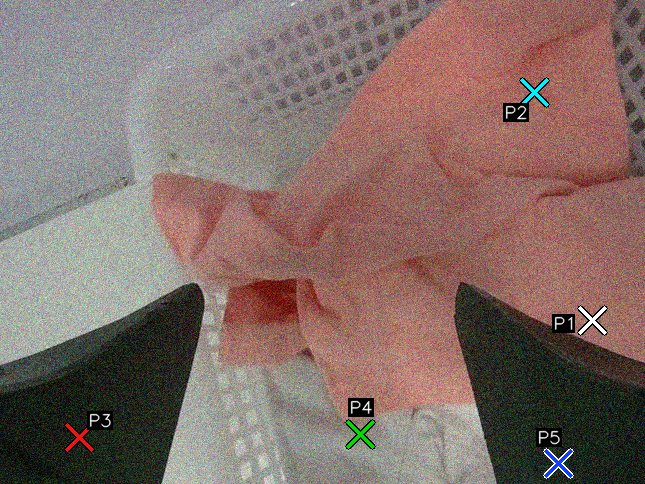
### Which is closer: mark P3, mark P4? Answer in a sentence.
Of mark P3 and mark P4, the camera is closer to mark P3.

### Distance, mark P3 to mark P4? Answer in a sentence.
The Euclidean distance from mark P3 to mark P4 measures 18.5cm.

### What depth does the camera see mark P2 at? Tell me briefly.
Along the camera's viewing axis, mark P2 is 23.9cm out.

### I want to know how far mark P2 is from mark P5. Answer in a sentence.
Taking depth into account, mark P2 and mark P5 are 21.5cm apart.

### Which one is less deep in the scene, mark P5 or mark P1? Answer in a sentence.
Mark P5 and mark P1 differ in depth, and the closer of them is mark P5.

